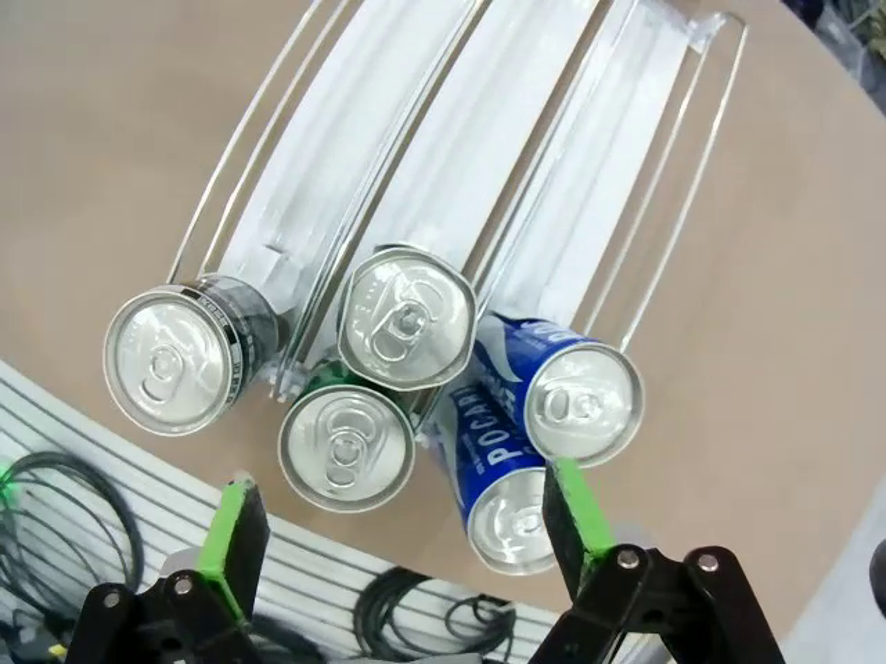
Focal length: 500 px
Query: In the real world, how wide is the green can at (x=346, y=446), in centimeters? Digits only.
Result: 5.1
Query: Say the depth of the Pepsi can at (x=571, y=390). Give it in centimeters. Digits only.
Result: 18.7
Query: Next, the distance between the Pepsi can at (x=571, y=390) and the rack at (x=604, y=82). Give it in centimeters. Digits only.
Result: 23.8
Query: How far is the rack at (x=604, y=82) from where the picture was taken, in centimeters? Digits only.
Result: 30.2
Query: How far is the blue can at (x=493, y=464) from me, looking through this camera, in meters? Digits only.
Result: 0.200
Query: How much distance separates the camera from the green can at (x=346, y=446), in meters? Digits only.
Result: 0.180
